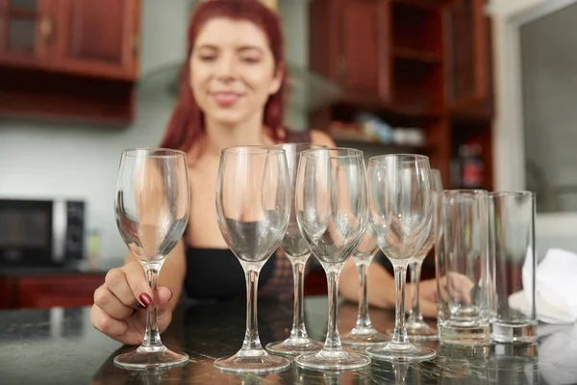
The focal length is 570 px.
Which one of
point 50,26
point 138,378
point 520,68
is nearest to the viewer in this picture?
point 138,378

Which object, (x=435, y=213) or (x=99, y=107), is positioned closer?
(x=435, y=213)

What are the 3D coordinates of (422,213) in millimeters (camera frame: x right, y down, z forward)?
(140, 22, 598)

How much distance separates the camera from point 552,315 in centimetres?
83

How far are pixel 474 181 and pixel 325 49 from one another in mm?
1171

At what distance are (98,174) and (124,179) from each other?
7.40 feet

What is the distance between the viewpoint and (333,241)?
55 centimetres

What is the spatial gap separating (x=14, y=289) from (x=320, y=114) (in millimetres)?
1677

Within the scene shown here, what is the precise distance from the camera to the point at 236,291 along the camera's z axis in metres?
1.29

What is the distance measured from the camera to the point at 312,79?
2.58 m

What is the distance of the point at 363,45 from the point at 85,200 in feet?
5.26

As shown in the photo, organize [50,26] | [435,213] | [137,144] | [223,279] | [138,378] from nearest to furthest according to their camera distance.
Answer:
1. [138,378]
2. [435,213]
3. [223,279]
4. [50,26]
5. [137,144]

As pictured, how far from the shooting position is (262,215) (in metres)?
0.54

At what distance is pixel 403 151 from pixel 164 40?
1472 millimetres

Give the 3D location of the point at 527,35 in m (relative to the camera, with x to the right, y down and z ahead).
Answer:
(1.40, -0.92, 3.36)

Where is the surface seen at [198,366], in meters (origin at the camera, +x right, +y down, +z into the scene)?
(-0.08, 0.16, 0.54)

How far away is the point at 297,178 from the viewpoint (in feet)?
1.84

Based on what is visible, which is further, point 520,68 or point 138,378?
point 520,68

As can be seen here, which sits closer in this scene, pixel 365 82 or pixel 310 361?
pixel 310 361

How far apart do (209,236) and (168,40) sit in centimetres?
180

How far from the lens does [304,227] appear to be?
554mm

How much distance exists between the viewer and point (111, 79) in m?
2.51

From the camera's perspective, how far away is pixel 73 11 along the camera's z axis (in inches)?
94.6
